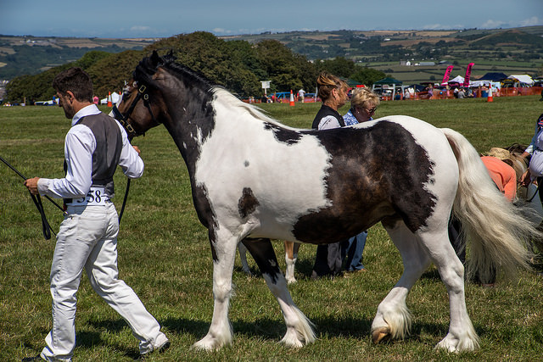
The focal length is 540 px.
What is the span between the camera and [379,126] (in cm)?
471

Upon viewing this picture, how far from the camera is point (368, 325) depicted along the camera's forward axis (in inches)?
222

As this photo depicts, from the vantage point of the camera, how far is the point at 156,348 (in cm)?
470

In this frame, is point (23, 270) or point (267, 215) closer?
point (267, 215)

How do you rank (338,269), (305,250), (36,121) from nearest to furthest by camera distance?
(338,269)
(305,250)
(36,121)

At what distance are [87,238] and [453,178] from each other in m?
3.06

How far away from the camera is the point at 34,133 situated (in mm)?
27406

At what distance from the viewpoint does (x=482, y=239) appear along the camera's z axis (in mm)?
5012

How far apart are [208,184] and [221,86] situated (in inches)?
38.8

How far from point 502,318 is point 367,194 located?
235 centimetres

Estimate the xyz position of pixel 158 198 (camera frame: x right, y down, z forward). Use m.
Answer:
(-2.56, 0.40, 12.21)

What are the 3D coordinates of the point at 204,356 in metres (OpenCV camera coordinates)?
(-0.58, 1.54, 4.73)

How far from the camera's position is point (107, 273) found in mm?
4504

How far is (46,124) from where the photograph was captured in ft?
108

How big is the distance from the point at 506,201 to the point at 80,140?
3.78m

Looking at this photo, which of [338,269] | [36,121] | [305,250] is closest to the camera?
[338,269]

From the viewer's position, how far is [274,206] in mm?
4617

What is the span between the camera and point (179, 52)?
53.2 m

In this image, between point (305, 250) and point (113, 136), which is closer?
point (113, 136)

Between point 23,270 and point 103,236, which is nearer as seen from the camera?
point 103,236

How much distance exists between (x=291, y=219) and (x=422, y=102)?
1772 inches

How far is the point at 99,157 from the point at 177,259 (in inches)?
161

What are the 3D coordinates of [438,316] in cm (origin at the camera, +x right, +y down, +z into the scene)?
(178, 145, 578)
